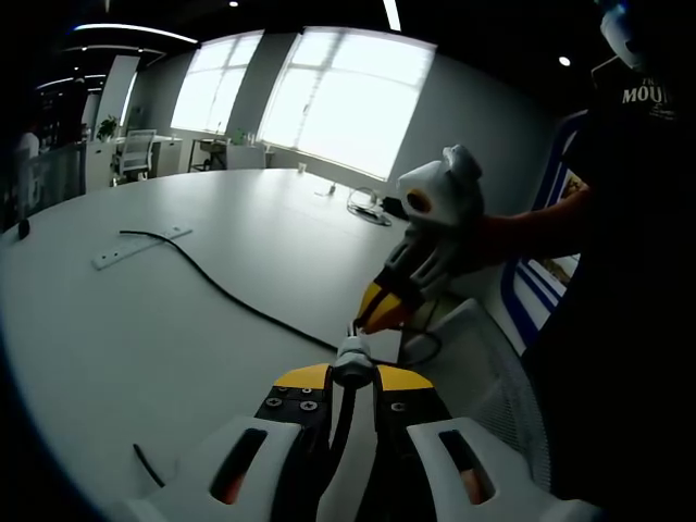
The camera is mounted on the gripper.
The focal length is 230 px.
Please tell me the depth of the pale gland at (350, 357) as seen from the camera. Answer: 11.6 cm.
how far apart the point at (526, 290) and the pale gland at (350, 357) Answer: 199.6 cm.
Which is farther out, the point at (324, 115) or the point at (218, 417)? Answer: The point at (324, 115).
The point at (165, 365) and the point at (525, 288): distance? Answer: 213.4 cm.
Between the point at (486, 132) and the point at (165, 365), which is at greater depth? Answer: The point at (486, 132).
